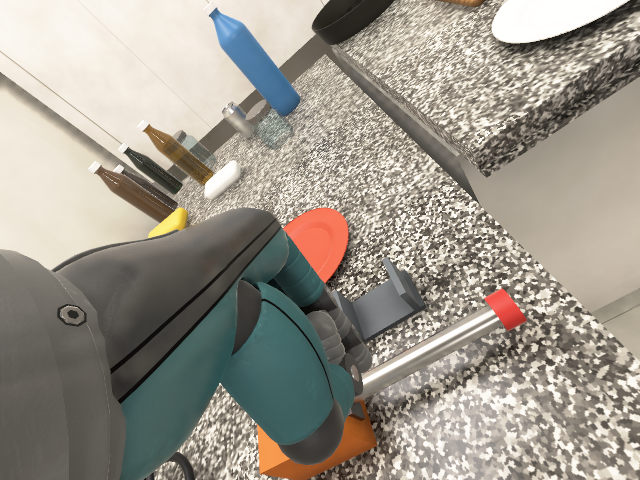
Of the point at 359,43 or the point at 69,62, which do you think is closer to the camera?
the point at 359,43

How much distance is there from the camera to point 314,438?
97mm

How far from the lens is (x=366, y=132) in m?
0.708

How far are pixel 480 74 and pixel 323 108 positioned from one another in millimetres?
482

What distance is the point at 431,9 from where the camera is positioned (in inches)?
28.96

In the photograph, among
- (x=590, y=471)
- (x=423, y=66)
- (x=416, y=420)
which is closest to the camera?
(x=590, y=471)

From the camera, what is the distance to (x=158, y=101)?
1.230 metres

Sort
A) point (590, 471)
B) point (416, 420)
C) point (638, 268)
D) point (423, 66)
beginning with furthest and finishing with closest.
point (638, 268) > point (423, 66) > point (416, 420) > point (590, 471)

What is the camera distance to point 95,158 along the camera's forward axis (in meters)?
1.278

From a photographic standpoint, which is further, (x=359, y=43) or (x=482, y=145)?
(x=359, y=43)

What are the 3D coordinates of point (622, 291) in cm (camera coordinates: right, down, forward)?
(82.7, 14.1, 91.2)

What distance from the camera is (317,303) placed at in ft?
0.507

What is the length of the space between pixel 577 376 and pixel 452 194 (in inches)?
10.43

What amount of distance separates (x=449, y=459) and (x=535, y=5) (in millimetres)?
634

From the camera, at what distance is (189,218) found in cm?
106.2

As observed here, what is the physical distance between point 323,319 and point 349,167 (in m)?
0.564

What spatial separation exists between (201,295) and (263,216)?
5.9cm

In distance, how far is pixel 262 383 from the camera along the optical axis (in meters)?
0.087

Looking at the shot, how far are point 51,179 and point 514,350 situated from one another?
1.302 meters

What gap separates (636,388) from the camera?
25.8 centimetres

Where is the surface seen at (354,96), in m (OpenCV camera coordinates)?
(0.087, -0.362, 0.840)

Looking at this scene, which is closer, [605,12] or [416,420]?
[416,420]

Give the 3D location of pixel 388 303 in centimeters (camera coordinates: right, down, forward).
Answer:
(8.8, 8.1, 42.7)
